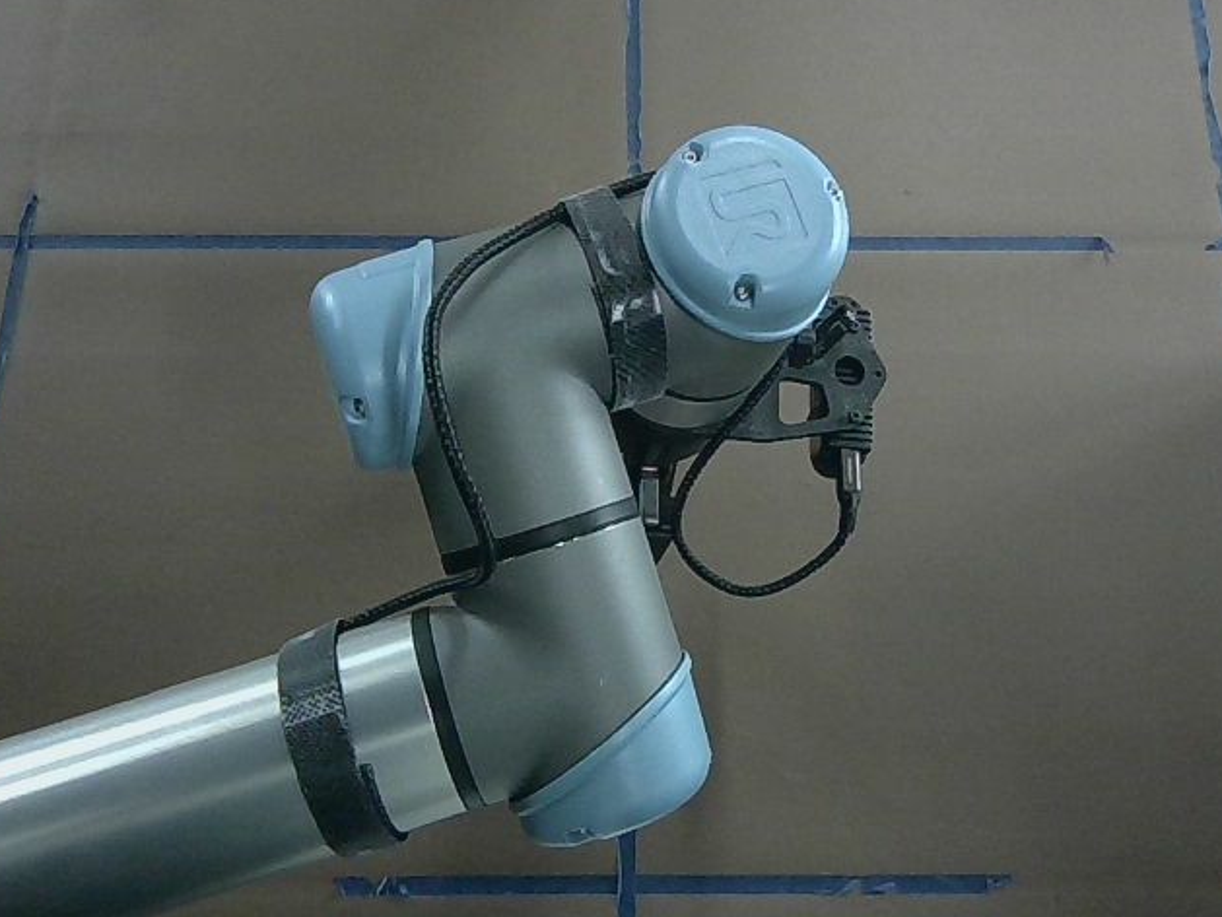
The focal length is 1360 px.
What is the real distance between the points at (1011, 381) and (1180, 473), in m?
0.118
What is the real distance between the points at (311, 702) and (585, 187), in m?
0.516
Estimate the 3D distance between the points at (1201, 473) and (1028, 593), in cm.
13.9
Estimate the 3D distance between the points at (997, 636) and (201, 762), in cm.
50.1
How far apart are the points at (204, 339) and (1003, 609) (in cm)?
52.7
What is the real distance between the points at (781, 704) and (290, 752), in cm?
39.3
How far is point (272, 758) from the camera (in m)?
0.456
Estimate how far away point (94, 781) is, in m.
0.454
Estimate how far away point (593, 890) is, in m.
0.756
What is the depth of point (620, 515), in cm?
48.5
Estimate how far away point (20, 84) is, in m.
0.935
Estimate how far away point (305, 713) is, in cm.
46.1
